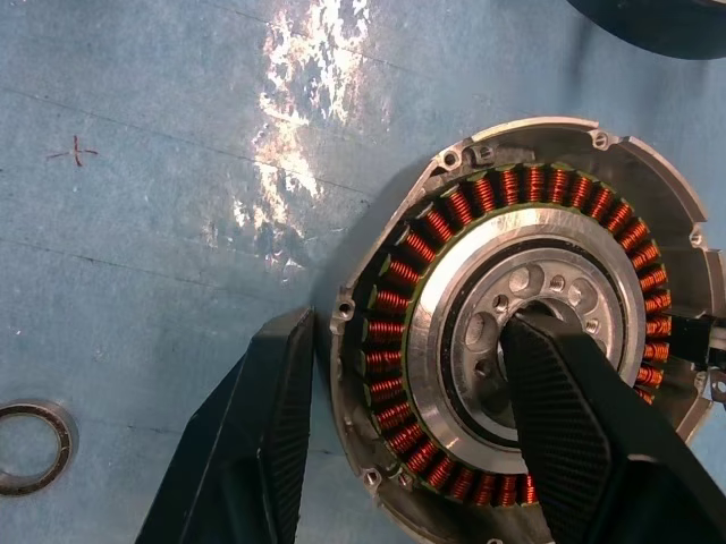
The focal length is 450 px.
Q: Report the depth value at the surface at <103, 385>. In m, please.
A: I'd estimate 0.100 meters.
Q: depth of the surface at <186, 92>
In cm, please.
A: Looks like 10.3 centimeters.
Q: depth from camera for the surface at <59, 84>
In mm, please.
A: The surface at <59, 84> sits about 97 millimeters away.
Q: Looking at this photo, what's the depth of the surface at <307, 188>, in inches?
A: The depth is 4.3 inches.
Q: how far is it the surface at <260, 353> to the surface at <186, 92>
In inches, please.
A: 2.6 inches or so.
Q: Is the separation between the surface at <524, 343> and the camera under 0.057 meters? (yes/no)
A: No.
